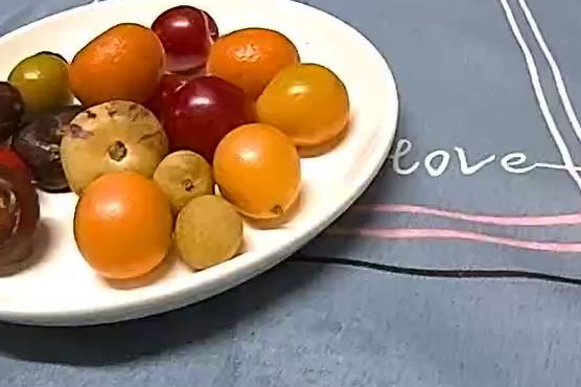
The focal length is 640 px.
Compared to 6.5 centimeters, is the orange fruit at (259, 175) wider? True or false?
false

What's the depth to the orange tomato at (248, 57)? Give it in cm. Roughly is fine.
Roughly 29 centimeters from the viewpoint.

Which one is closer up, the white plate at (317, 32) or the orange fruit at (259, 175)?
the orange fruit

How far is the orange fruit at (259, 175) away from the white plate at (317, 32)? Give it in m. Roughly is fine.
Roughly 0.13 meters.

